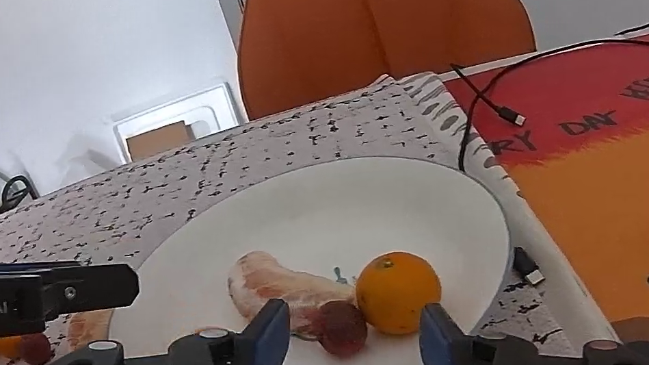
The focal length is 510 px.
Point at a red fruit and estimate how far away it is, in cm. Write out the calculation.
Location: (342, 326)
Edges: (337, 301), (347, 357)
Size in pixels = √((347 − 337)² + (357 − 301)²) = 57 px
True size ≈ 2.6 cm
Depth = focal length × true size / size in pixels = 510 × 2.6 / 57 = 23.3 cm
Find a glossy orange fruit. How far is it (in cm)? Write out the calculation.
Location: (396, 286)
Edges: (372, 325), (421, 258)
Size in pixels = √((421 − 372)² + (325 − 258)²) = 83 px
True size ≈ 3.7 cm
Depth = focal length × true size / size in pixels = 510 × 3.7 / 83 = 22.7 cm
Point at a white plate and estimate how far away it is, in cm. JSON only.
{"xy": [320, 218], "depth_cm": 31.6}
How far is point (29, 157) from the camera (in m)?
1.77
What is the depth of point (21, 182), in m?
1.76
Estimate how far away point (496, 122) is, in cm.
42.1
